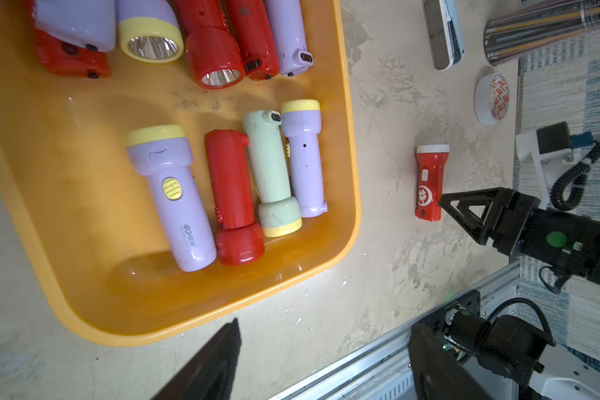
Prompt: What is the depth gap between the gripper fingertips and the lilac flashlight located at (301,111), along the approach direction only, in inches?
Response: Approx. 7.7 in.

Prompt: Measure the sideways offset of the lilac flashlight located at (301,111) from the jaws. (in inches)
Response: Left: 1.1 in.

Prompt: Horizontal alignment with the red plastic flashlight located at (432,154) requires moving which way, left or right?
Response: Right.

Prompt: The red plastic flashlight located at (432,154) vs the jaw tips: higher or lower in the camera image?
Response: Higher.

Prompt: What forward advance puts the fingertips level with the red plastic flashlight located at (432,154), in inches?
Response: Approx. 11.9 in.

